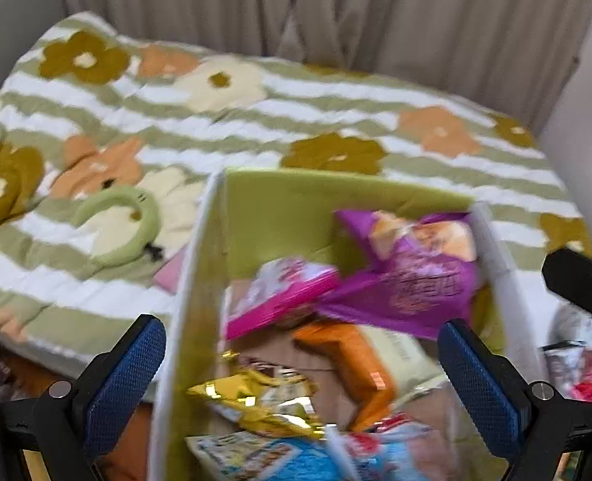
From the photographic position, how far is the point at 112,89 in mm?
760

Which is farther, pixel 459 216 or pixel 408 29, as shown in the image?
pixel 408 29

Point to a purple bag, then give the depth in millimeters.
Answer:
[406, 273], 234 millimeters

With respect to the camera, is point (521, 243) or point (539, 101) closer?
point (521, 243)

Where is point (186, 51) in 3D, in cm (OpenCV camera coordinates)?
(-37.0, -62.4, 95.3)

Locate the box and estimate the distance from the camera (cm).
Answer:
(514, 310), 22.9 cm

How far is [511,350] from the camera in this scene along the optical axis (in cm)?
22.1

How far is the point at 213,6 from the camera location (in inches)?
34.93

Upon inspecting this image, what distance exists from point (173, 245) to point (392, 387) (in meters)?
0.44

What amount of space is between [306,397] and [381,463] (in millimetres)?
69

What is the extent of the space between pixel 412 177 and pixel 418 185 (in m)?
0.51

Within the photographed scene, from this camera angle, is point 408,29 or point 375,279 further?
point 408,29

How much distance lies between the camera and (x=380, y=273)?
245 millimetres

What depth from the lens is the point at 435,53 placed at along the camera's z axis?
0.98m

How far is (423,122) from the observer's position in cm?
90.4

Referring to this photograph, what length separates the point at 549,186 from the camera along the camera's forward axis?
830 mm

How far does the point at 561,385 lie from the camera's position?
21.9 centimetres

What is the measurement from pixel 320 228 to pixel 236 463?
0.20 metres

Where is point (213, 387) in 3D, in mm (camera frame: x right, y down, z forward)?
(-50, 89, 187)
